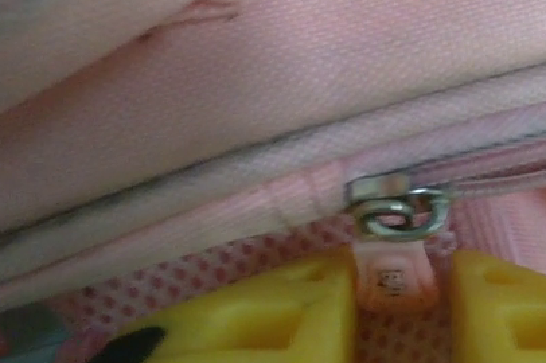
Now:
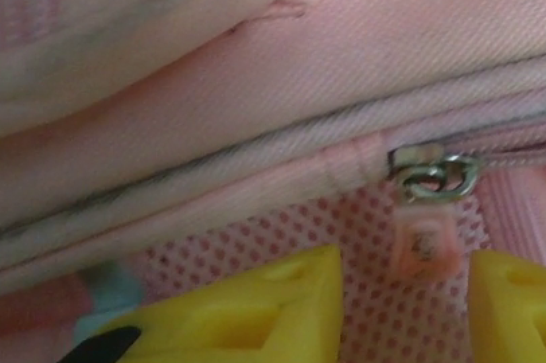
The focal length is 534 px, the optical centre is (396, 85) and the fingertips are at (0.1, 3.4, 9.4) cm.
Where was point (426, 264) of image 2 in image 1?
[396, 300]
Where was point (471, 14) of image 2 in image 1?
[448, 17]
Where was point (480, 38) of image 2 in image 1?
[459, 48]
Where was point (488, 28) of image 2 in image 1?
[469, 37]
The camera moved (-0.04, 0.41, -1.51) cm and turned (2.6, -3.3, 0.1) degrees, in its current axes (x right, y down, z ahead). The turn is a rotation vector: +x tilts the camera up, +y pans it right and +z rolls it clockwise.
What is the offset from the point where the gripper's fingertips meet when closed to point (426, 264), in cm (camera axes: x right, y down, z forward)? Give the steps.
In image 1: (396, 300)
Lens distortion: small
Corrected for the turn = (396, 300) rotated by (-2.6, 3.3, -0.1) degrees = (428, 329)
Shift in y = 329 − 264 = 65 px
Pixels from centre = 329 − 85 = 244 px
Depth = (focal length × move down − pixels from centre × move ahead) / shift = (534 × 0.41 − 244 × (-1.51)) / 65 = (218.94 − (-368.44)) / 65 = 587.38 / 65 = 9.0 cm
Right of the camera = (x − centre x) × depth / focal length = (426 − 396) × 9.0 / 534 = 0.5 cm
Down from the camera = (y − centre y) × depth / focal length = (264 − 85) × 9.0 / 534 = 3.0 cm
From the fingertips = (right, down, depth) − fingertips = (0.5, 3.0, 9.0) − (0.1, 3.4, 9.4) = (0.4, -0.4, -0.4) cm
Between the fingers? yes
